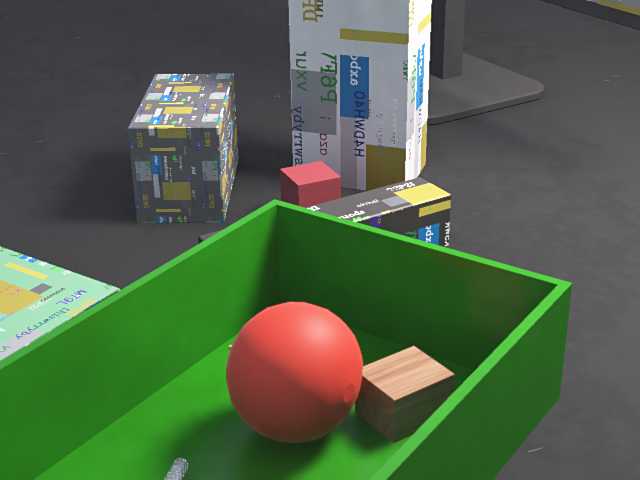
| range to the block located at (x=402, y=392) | 552 mm |
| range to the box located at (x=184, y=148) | 781 mm |
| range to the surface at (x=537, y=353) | 545 mm |
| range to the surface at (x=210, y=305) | 628 mm |
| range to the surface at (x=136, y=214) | 806 mm |
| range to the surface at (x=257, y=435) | 567 mm |
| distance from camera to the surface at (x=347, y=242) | 638 mm |
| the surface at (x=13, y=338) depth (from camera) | 626 mm |
